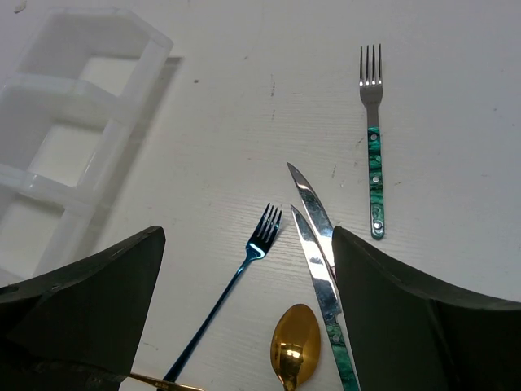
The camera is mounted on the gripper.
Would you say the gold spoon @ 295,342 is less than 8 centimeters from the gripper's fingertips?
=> No
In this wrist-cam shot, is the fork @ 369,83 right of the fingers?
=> Yes
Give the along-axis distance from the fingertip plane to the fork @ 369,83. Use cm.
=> About 24.9 centimeters
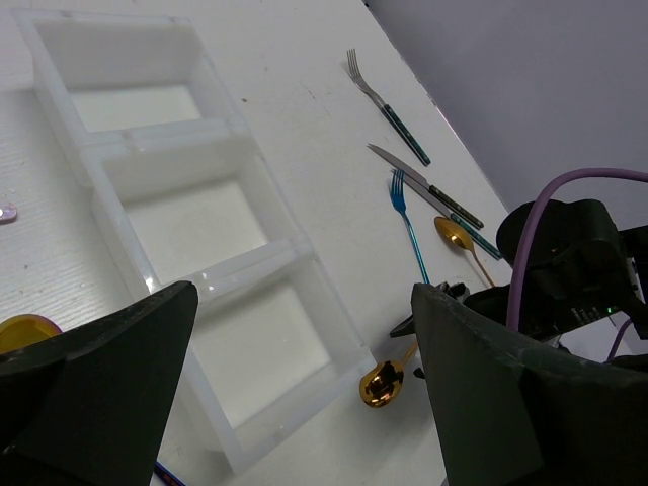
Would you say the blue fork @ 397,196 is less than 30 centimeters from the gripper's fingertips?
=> No
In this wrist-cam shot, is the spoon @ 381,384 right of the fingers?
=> Yes
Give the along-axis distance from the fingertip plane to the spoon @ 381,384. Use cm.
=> About 7.2 centimeters
